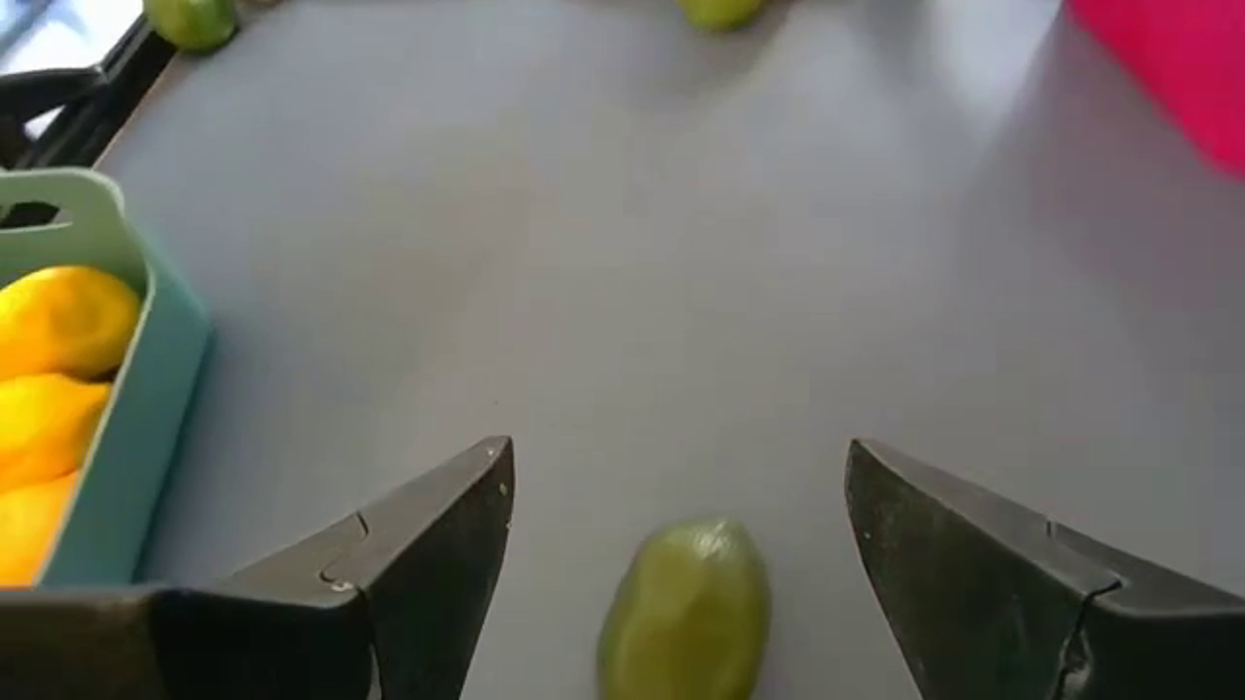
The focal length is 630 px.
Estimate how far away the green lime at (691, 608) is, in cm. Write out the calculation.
True size ≈ 4.9 cm
Endpoints: (611, 608), (769, 608)
Size in pixels = 769 - 611 = 158 px
Depth = focal length * true size / size in pixels = 630 * 4.9 / 158 = 19.5 cm
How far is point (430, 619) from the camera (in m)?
0.073
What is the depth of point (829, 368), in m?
0.270
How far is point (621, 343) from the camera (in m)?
0.285
